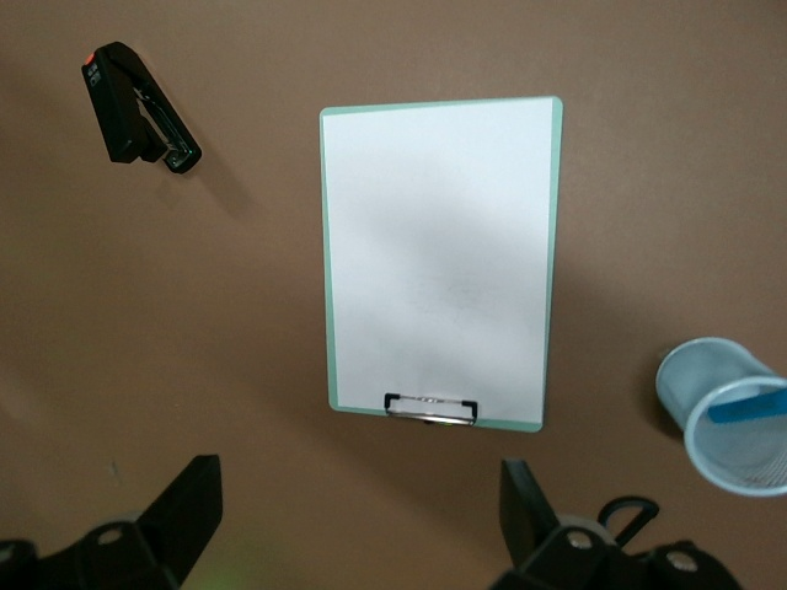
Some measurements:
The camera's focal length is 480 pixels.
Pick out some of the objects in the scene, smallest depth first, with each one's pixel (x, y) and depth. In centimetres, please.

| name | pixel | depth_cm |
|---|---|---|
| blue pen | [735, 408] | 35.8 |
| light blue mesh cup | [745, 456] | 36.9 |
| black stapler | [135, 117] | 43.5 |
| green clipboard | [439, 219] | 44.8 |

